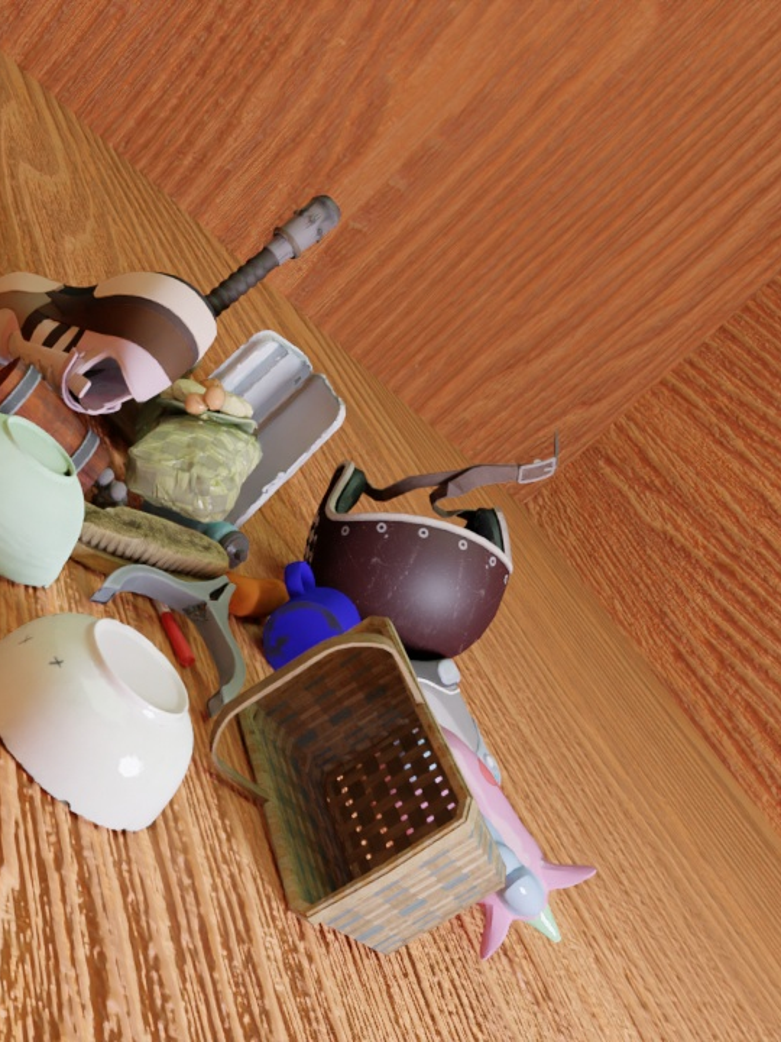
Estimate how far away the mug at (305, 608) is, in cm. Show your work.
Opposite edges: (263, 654), (355, 604)
Actual size ≈ 10.0 cm
Size in the image = √((355 - 263)² + (654 - 604)²) = 105 px
Focal length ≈ 1330 px
Depth = focal length · actual size / size in the image = 1330 · 10.0 / 105 = 126.7 cm
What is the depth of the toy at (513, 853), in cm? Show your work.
Opposite edges: (445, 727), (487, 959)
Actual size ≈ 20.2 cm
Size in the image = √((487 - 445)² + (959 - 727)²) = 236 px
Depth = focal length · actual size / size in the image = 1330 · 20.2 / 236 = 113.8 cm
